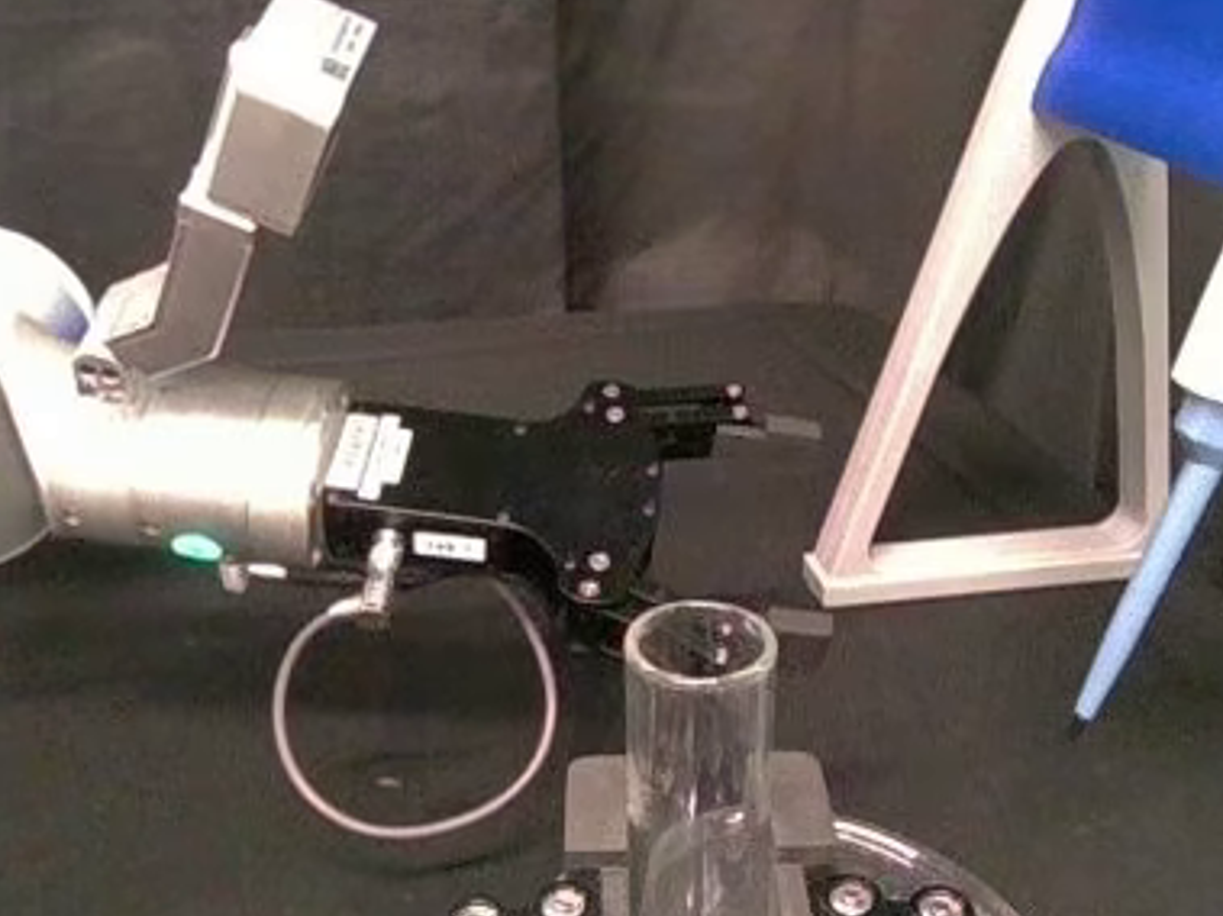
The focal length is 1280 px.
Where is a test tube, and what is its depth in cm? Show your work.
Position in the image: (698, 701)
Edges: (629, 828), (768, 825)
Apparent size = sqrt((768 - 629)^2 + (828 - 825)^2) = 139 px
True size: about 1.5 cm
Distance from the camera = focal length * true size / apparent size = 1280 * 1.5 / 139 = 13.8 cm
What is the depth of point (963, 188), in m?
0.477
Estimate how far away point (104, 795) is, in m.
0.412
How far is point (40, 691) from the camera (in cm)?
45.7
